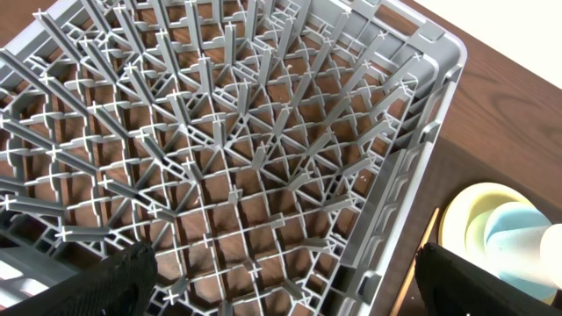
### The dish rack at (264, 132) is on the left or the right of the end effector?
left

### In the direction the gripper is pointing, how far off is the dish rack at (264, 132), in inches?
11.5 inches

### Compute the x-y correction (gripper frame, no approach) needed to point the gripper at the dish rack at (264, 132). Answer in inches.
left: 1.0 inches, then down: 2.6 inches

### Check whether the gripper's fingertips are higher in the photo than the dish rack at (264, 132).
no

